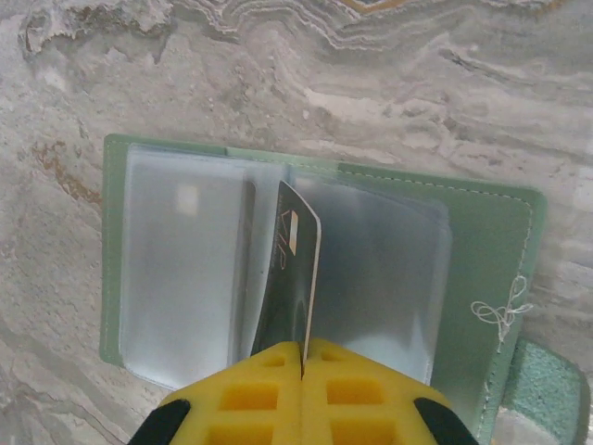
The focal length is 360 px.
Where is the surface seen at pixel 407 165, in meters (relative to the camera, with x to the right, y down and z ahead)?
(0.033, -0.018, 0.110)

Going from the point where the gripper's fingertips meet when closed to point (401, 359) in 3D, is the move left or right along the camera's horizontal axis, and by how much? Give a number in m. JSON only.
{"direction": "right", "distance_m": 0.032}

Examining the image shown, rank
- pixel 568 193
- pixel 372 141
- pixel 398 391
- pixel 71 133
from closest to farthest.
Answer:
1. pixel 398 391
2. pixel 568 193
3. pixel 372 141
4. pixel 71 133

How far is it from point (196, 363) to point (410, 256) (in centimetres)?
10.1

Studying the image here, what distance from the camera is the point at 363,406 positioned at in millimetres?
61

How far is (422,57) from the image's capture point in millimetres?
106

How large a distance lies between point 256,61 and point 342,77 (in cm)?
3.4

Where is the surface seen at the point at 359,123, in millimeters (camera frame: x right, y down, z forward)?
(20, -32, 116)

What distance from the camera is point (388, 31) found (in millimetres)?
110

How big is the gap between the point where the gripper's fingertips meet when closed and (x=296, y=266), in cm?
2.5

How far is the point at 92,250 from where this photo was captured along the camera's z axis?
0.576 ft

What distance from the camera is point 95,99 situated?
0.166 metres

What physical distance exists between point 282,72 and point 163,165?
2.52 inches

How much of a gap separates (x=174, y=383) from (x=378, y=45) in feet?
0.511

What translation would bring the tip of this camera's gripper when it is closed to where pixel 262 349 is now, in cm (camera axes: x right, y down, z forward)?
(-1.3, 0.8, 3.2)

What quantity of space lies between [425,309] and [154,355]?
122 mm

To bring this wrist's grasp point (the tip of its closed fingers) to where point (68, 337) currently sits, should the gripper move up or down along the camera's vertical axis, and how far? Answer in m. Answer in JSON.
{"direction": "down", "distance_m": 0.025}

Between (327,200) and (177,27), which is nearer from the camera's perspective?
(327,200)

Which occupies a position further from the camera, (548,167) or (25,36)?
(25,36)

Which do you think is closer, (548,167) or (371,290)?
(548,167)

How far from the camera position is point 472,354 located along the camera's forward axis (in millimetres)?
106

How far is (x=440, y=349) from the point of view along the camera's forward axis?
109 mm

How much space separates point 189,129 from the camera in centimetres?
14.5

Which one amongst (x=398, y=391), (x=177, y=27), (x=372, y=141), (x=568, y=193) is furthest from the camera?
(x=177, y=27)

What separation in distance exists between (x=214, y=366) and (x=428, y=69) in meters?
0.134

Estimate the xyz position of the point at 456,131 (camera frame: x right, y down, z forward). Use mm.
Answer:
(46, -26, 104)

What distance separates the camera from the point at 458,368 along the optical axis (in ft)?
0.354
